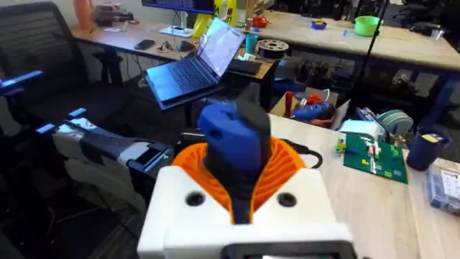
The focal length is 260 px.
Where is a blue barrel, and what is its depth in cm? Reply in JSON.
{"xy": [425, 151], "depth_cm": 66.7}
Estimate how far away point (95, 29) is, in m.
1.92
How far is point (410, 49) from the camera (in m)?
2.04
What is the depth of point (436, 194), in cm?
59.8
